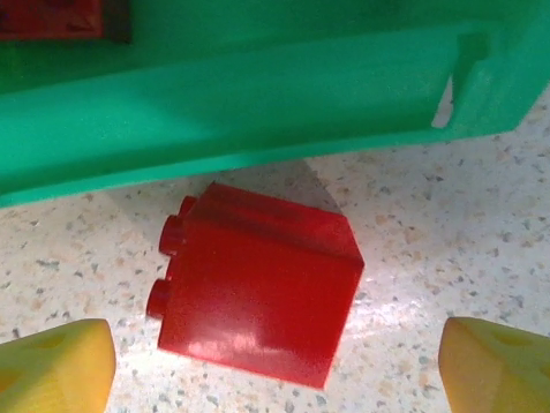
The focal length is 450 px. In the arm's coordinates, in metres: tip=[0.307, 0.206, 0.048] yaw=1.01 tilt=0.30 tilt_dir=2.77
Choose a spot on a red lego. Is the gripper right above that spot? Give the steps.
Red lego: at (253, 297)
Where the gripper would land: (276, 335)
Offset right in the image ≈ -0.004 m
Offset up in the image ≈ 0.009 m
Image right, in the arm's axes = (cos(yaw), sin(yaw)) = (cos(1.01), sin(1.01)) = (0.532, 0.847)
Image up, in the arm's axes = (-sin(yaw), cos(yaw)) = (-0.847, 0.532)
Move = offset right × image right + offset up × image up = -0.004 × (0.532, 0.847) + 0.009 × (-0.847, 0.532) = (-0.010, 0.001) m
New position = tip + move = (0.307, 0.206) + (-0.010, 0.001) = (0.297, 0.207) m
Distance to move = √((-0.010)² + 0.001²) = 0.010 m
Lined up (within 0.02 m)? 0.010 < 0.02, so yes
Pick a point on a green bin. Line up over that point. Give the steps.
Green bin: at (325, 43)
Where the gripper would land: (276, 335)
Offset right in the image ≈ 0.009 m
Offset up in the image ≈ 0.057 m
Image right, in the arm's axes = (cos(yaw), sin(yaw)) = (cos(1.01), sin(1.01)) = (0.532, 0.847)
Image up, in the arm's axes = (-sin(yaw), cos(yaw)) = (-0.847, 0.532)
Move = offset right × image right + offset up × image up = 0.009 × (0.532, 0.847) + 0.057 × (-0.847, 0.532) = (-0.043, 0.038) m
New position = tip + move = (0.307, 0.206) + (-0.043, 0.038) = (0.264, 0.244) m
Distance to move = √((-0.043)² + 0.038²) = 0.057 m
Already lined up (within 0.02 m)? 0.057 ≥ 0.02, so no
